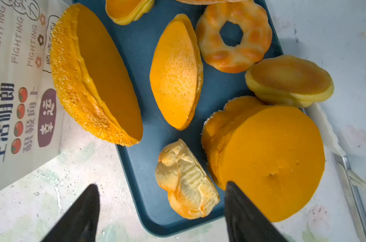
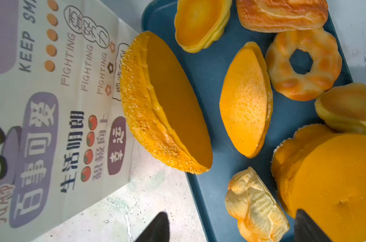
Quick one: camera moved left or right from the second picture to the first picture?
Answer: right
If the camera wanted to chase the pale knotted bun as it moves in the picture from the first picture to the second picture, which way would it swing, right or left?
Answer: right
